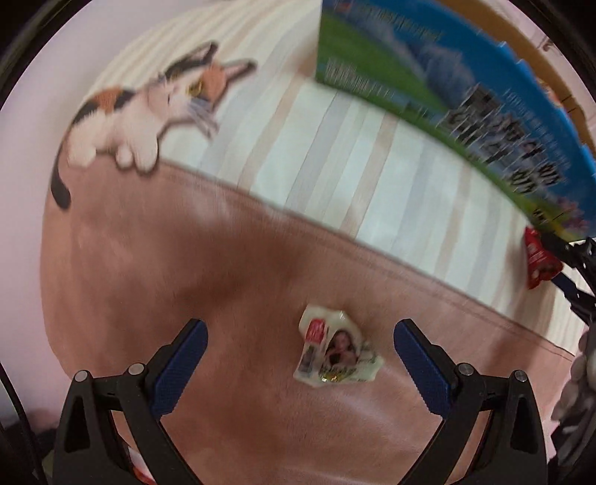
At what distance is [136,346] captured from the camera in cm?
17.8

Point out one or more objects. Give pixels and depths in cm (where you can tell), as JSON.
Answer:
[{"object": "red packet", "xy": [540, 261]}, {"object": "printed cat", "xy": [149, 101], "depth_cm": 16.5}, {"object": "pink band", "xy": [168, 261]}, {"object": "small white snack packet", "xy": [337, 353]}]

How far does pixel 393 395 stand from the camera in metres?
0.168

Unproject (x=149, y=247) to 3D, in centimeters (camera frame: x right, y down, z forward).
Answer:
(-13.3, -0.5, 17.4)

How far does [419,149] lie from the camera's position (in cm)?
16.4

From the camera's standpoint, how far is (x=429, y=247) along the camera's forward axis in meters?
0.165

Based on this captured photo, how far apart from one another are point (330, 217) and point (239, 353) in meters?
0.132

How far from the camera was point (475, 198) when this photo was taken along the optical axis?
16.3 centimetres

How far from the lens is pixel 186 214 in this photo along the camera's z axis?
0.566ft

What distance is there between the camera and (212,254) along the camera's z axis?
0.175 m

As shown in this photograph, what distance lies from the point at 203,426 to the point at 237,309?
0.488 ft

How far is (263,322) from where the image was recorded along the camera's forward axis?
0.578 ft

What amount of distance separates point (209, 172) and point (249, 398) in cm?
19.6

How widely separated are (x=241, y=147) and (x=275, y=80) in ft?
0.255

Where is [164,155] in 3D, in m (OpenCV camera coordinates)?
(-0.123, -0.090, 0.171)
